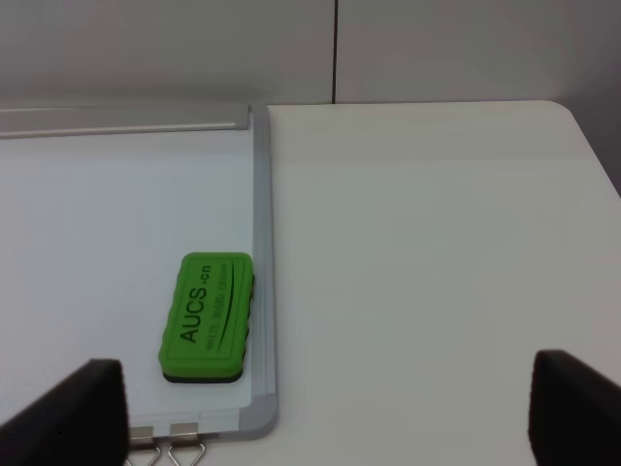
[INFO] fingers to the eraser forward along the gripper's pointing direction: 288 millimeters.
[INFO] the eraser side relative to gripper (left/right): Left.
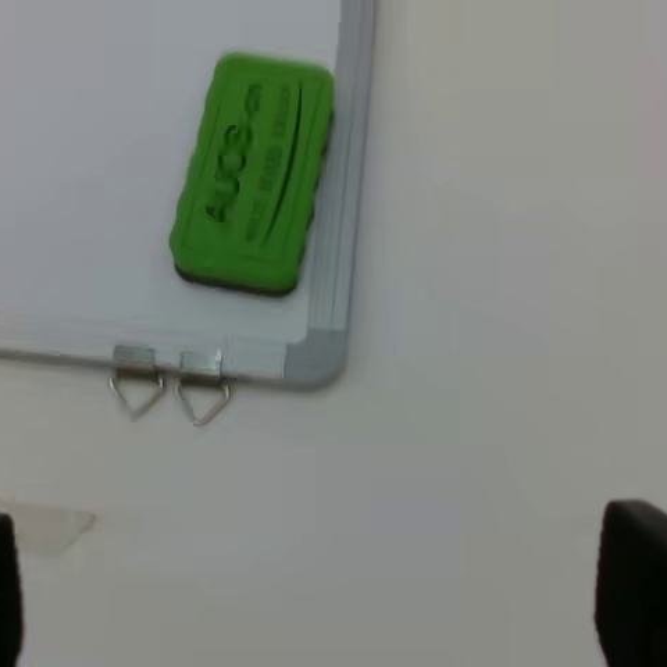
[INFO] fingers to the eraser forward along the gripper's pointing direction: 284 millimeters.
